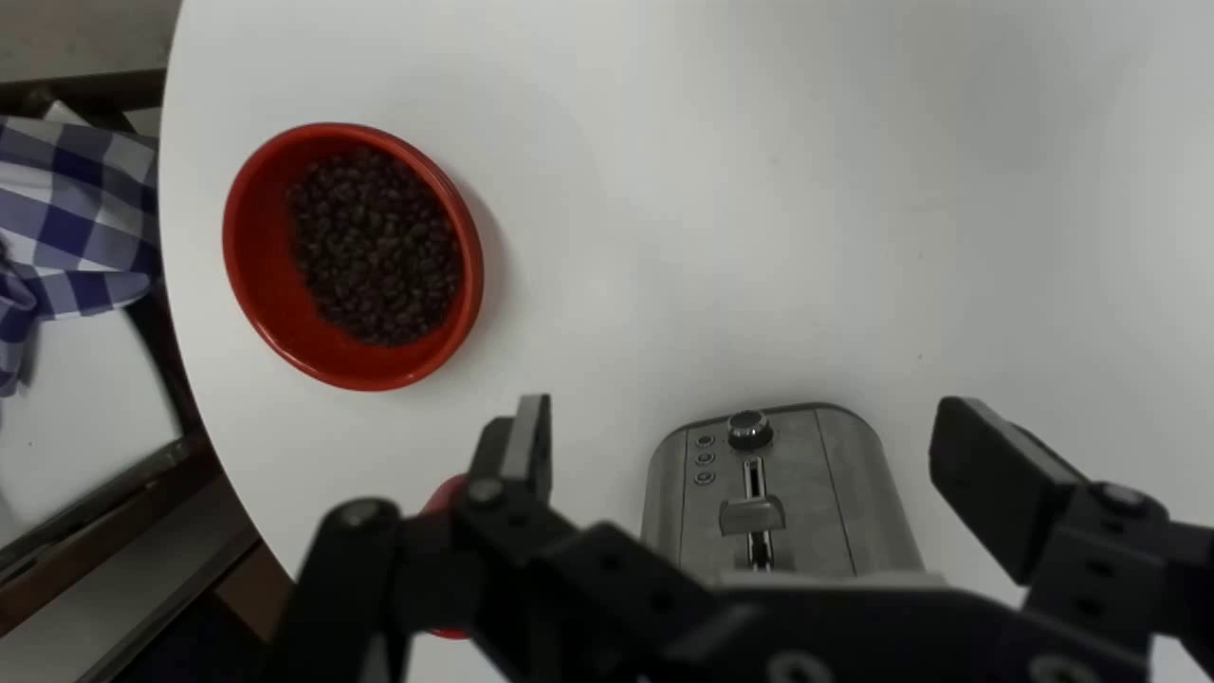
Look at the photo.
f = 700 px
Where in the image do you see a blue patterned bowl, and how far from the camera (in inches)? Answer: No blue patterned bowl in this image.
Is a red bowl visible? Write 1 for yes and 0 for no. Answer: 1
